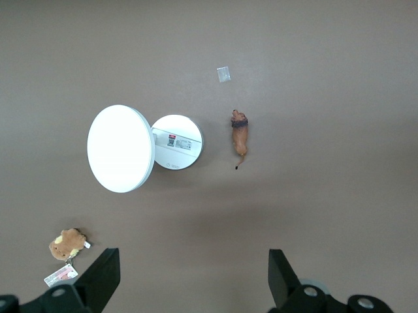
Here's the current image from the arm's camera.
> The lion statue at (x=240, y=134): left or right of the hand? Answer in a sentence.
For alignment with the lion statue at (x=240, y=134), the direction of travel is right.
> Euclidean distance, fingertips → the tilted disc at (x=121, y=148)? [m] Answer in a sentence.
The gap from the gripper tips to the tilted disc at (x=121, y=148) is around 0.214 meters.
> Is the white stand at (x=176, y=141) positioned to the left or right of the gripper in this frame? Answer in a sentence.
To grasp the white stand at (x=176, y=141), the jaws have to slide left.
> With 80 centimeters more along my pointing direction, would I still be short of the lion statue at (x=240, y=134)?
No
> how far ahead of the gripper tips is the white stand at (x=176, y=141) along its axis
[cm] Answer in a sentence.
Along the tool axis, the white stand at (x=176, y=141) sits beyond the tool tip by 38.7 centimeters.
